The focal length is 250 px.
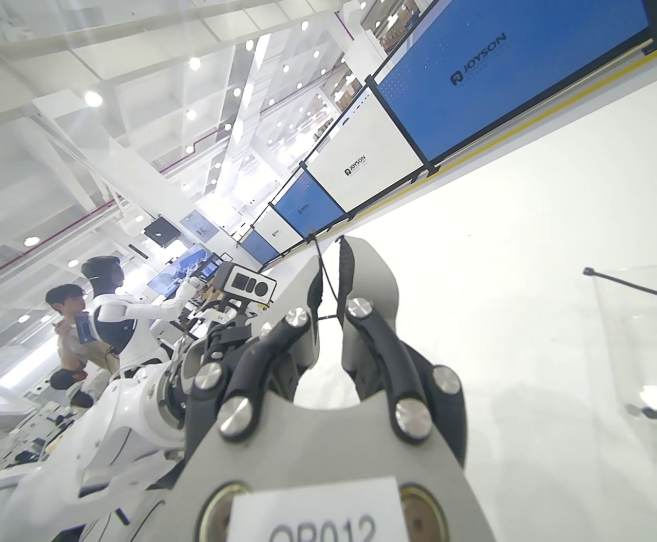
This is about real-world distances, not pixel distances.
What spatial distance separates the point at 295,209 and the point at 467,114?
2.517 meters

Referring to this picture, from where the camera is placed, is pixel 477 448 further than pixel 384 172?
No

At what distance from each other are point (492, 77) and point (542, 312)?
2.303m

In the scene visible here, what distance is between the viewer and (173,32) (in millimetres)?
5077

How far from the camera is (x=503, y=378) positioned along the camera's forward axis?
7.26 inches

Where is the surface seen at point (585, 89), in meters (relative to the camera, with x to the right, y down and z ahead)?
(1.629, -1.086, 1.473)

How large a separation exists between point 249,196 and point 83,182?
4134mm

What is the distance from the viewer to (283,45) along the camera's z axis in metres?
6.542

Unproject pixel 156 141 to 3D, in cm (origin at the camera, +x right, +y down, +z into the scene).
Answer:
(-475.3, -317.0, 618.6)

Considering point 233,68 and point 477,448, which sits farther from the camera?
point 233,68

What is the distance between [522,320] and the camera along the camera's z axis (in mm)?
207

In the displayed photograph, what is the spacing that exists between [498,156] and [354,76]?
722.2 cm

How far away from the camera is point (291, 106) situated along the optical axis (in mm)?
6819

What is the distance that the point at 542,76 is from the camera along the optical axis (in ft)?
5.275

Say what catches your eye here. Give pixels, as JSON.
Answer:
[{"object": "zip tie", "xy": [329, 283]}]

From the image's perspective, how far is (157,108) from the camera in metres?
5.812

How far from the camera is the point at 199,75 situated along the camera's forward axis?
19.173ft

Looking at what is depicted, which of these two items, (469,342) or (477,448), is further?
(469,342)
